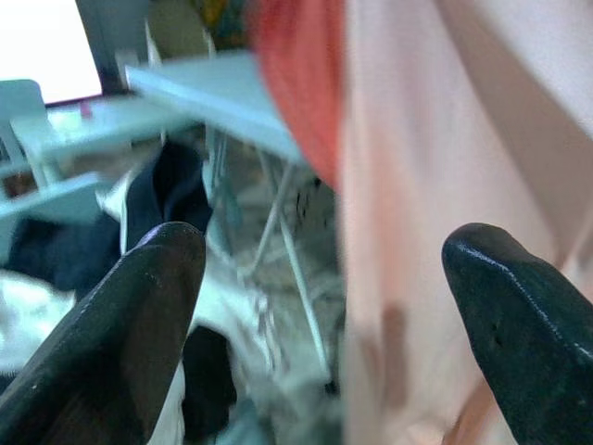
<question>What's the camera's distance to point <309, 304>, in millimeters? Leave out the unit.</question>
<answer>1022</answer>
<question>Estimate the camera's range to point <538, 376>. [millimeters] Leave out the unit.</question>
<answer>65</answer>
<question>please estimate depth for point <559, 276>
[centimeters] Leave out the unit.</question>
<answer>7.1</answer>
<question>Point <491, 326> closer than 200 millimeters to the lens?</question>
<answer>Yes.</answer>
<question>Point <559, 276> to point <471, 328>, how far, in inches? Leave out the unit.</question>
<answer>1.0</answer>
